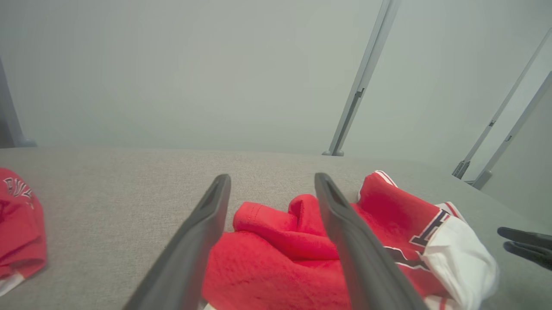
Point (479, 128) sits 45 inches from the camera.
Between point (136, 145) and the red cloth at (276, 267), the greater distance from the camera belongs to point (136, 145).
The depth at point (146, 13) is 19 inches.
Of point (225, 280) and point (79, 229), the camera is farther from point (79, 229).
